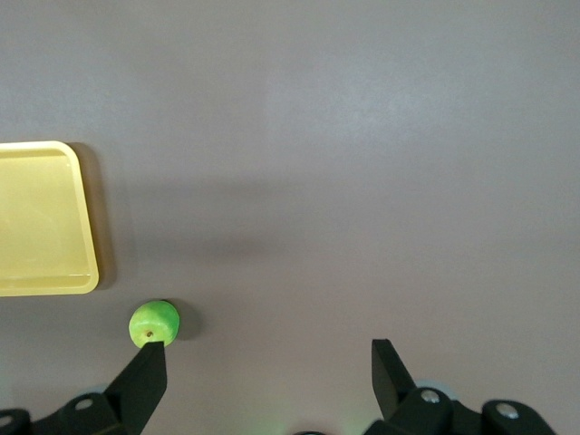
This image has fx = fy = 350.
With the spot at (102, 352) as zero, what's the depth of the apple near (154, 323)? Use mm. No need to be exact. -95 mm
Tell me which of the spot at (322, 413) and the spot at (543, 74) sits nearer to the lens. the spot at (543, 74)
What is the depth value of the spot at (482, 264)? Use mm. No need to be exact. 597 mm
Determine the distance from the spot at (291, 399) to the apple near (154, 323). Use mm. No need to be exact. 303 mm
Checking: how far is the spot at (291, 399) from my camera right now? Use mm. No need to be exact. 675 mm
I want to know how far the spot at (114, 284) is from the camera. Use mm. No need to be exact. 637 mm
